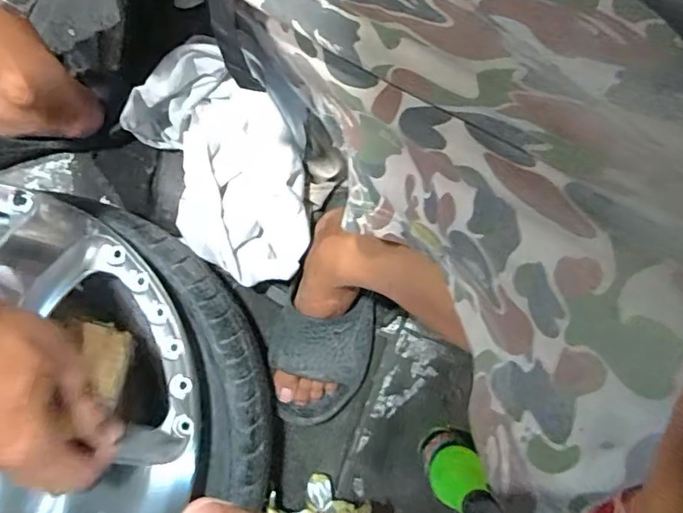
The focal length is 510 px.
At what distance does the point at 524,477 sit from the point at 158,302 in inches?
13.49

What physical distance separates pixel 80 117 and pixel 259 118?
239mm

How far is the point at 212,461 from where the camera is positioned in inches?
18.62

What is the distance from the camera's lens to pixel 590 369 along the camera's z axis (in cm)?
20.2

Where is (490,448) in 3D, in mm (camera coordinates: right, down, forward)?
(65, 83, 227)

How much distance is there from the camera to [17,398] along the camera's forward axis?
30.0 centimetres

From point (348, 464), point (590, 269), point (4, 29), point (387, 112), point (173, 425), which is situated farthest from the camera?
point (348, 464)

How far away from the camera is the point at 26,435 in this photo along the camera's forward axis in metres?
0.307

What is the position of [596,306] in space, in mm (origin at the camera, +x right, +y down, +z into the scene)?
(97, 19, 194)

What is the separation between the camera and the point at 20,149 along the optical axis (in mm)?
632

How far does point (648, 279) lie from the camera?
0.179 metres

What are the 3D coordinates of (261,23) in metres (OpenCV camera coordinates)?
(-0.051, -0.148, 0.314)

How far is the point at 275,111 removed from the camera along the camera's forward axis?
0.521m

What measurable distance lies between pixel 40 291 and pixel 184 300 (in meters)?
0.120

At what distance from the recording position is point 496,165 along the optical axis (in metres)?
0.217

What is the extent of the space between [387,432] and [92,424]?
37.5cm

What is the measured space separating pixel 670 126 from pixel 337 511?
53.2 cm

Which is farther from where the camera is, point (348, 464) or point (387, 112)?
point (348, 464)

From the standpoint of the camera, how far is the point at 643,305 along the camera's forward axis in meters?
0.179

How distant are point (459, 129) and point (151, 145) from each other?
531 mm

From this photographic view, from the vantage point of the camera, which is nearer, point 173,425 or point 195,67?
point 173,425

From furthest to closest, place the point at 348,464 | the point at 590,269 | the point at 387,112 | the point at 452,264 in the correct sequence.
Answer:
the point at 348,464 > the point at 452,264 > the point at 387,112 > the point at 590,269
